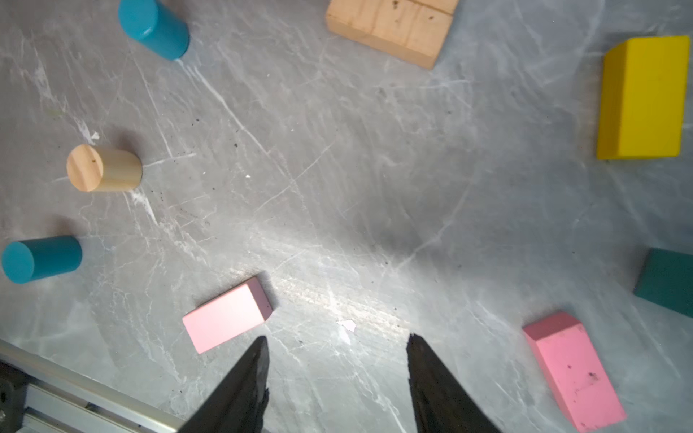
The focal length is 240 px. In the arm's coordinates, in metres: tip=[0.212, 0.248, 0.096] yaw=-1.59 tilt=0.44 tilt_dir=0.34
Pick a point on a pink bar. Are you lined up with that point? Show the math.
Pink bar: at (557, 336)
Where the gripper would land: (355, 276)
Offset right in the image ≈ 0.126 m
Offset up in the image ≈ -0.026 m
Image right, in the arm's axes = (cos(yaw), sin(yaw)) = (cos(-1.59), sin(-1.59)) = (-0.019, -1.000)
Image up, in the arm's axes = (-sin(yaw), cos(yaw)) = (1.000, -0.019)
Move = offset right × image right + offset up × image up = 0.126 × (-0.019, -1.000) + (-0.026) × (1.000, -0.019) = (-0.028, -0.126) m
Target = tip + move = (0.212, 0.248) + (-0.028, -0.126) = (0.184, 0.122) m
Length of the move = √((-0.028)² + (-0.126)²) = 0.129 m
Lined up (within 0.02 m)? 0.129 ≥ 0.02, so no
